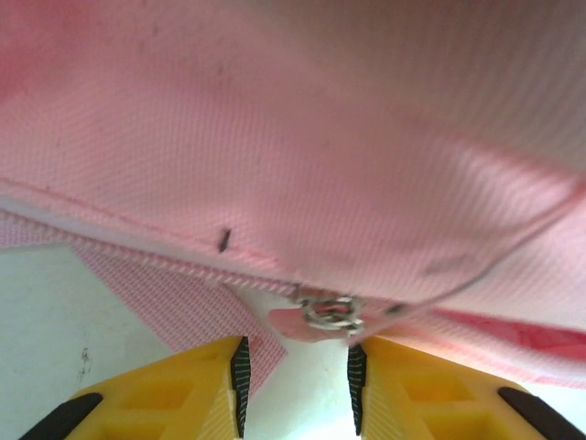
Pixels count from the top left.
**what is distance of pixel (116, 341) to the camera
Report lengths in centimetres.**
Approximately 10.6 centimetres.

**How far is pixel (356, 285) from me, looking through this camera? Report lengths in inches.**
About 3.1 inches from the camera.

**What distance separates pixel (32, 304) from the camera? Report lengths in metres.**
That's 0.101 metres.

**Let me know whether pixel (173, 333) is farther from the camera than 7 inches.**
No.

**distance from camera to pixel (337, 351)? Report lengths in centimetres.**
Close to 12.3 centimetres.

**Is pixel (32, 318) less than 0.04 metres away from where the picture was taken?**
No.

